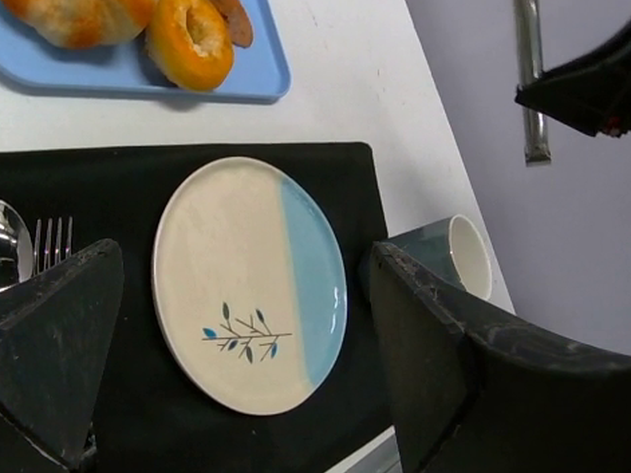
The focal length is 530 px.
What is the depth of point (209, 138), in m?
0.469
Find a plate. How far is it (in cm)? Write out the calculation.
Location: (249, 279)
Endpoints: (249, 158), (249, 413)
Size in pixels = 413 - 158 = 255 px
True size: about 20.8 cm
Depth = focal length * true size / size in pixels = 530 * 20.8 / 255 = 43.2 cm
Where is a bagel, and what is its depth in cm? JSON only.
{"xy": [189, 47], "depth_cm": 42.0}
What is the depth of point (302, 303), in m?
0.466
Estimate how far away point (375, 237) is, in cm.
57.5
